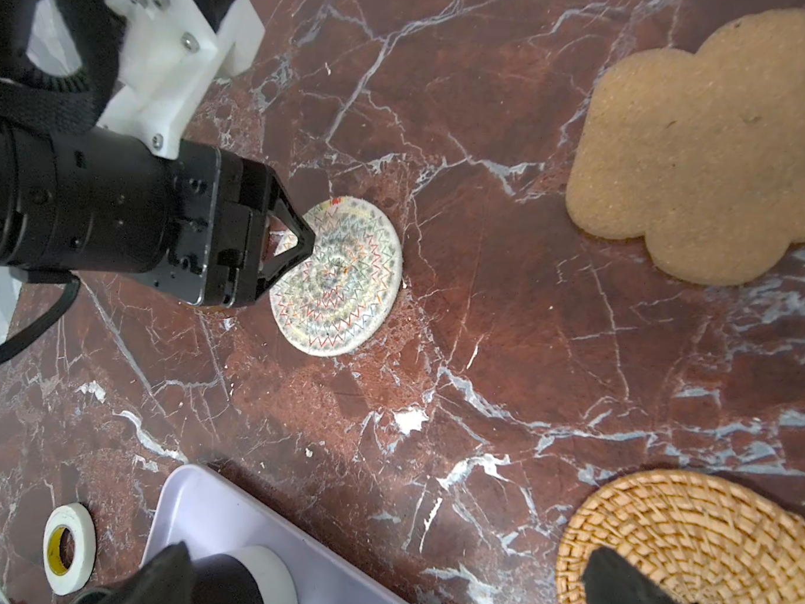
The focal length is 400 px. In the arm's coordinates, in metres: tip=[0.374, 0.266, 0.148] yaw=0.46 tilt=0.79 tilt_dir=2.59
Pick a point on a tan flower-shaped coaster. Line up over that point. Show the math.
Tan flower-shaped coaster: at (736, 147)
Spot straight below the gripper: (498, 480)
Gap right in the picture ≈ 0.115 m
Gap up in the picture ≈ 0.145 m
Picture right, in the arm's axes = (cos(yaw), sin(yaw)) = (cos(0.46), sin(0.46)) = (0.896, 0.444)
Picture up, in the arm's axes = (-sin(yaw), cos(yaw)) = (-0.444, 0.896)
Move = gap right × picture right + gap up × picture up = 0.115 × (0.896, 0.444) + 0.145 × (-0.444, 0.896) = (0.039, 0.181) m
Goal = tip + move = (0.374, 0.266) + (0.039, 0.181) = (0.413, 0.447) m
Distance to move = √(0.039² + 0.181²) = 0.185 m
Lined up to begin with (within 0.02 m)? 0.185 ≥ 0.02, so no
